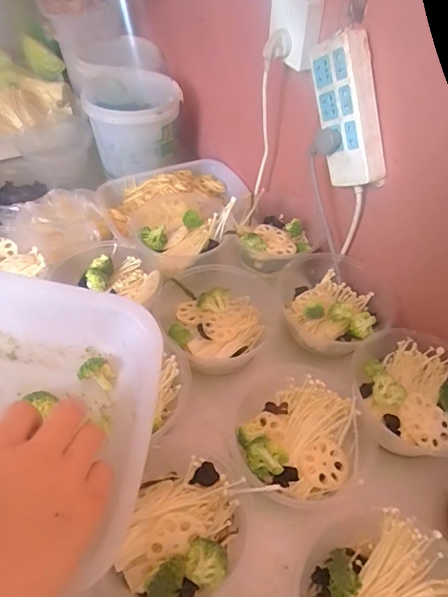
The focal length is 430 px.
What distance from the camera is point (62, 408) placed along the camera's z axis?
30.0 cm

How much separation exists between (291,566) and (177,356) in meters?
0.26

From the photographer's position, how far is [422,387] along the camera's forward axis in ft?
1.79

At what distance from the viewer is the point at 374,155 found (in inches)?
21.92

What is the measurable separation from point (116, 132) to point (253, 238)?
18.14 inches

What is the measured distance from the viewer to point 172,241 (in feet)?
2.35

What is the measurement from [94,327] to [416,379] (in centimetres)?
40.8

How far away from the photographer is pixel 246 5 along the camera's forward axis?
2.751ft

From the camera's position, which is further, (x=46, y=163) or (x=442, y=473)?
(x=46, y=163)

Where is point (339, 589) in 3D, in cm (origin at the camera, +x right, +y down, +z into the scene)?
(10.8, 27.0, 40.3)

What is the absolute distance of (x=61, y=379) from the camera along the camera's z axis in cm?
38.3

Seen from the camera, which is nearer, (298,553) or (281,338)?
(298,553)

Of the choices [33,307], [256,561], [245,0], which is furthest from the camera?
[245,0]

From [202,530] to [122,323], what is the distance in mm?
233

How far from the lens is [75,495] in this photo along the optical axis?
0.27m

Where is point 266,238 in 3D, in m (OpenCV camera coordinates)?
(0.069, -0.098, 0.712)

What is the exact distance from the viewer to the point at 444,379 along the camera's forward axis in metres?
0.55

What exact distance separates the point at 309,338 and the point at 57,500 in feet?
1.35

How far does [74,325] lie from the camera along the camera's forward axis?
0.38m

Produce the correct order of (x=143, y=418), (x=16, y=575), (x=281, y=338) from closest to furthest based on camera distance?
(x=16, y=575) → (x=143, y=418) → (x=281, y=338)

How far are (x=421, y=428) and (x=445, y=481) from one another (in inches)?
2.39

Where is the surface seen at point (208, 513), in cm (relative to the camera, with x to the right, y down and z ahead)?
(-1.6, 21.9, 44.1)
